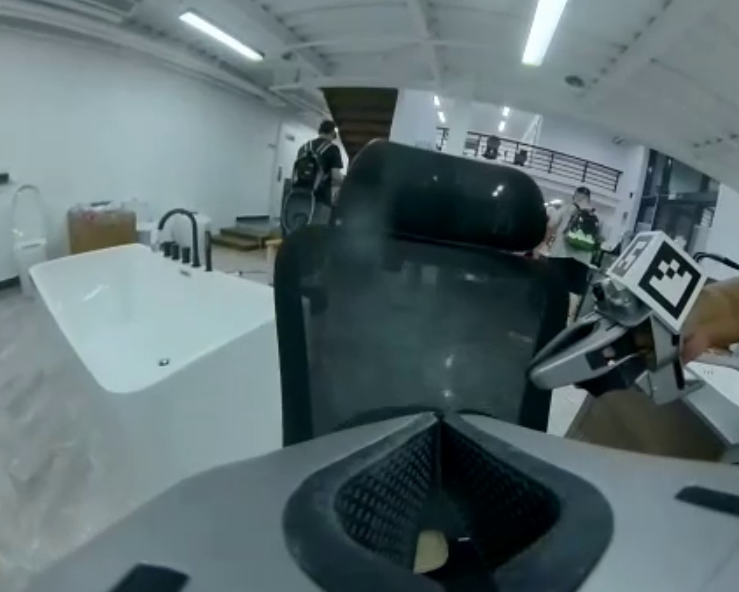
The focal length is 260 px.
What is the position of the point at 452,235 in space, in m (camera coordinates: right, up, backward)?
(0.142, 0.106, -0.432)

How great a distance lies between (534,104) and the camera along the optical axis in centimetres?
249.1

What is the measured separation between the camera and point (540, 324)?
1.365ft

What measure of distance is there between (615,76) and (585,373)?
10.484 feet

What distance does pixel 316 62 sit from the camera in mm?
2981

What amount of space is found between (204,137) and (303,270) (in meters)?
4.69

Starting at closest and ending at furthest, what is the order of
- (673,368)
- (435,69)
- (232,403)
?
(673,368), (232,403), (435,69)

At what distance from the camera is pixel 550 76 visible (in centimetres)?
202.0

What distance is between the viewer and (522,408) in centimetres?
39.3

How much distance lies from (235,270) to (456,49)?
3.74 meters

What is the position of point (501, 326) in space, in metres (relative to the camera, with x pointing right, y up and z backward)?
(0.226, -0.056, -0.416)

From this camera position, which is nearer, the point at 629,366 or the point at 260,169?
the point at 629,366

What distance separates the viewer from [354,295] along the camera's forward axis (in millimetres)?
428

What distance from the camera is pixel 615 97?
1784 mm

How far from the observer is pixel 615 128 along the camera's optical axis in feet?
6.88

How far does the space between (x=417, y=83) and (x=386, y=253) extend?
12.458 ft

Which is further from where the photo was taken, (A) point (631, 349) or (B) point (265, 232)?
(B) point (265, 232)

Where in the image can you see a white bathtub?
(140, 324)
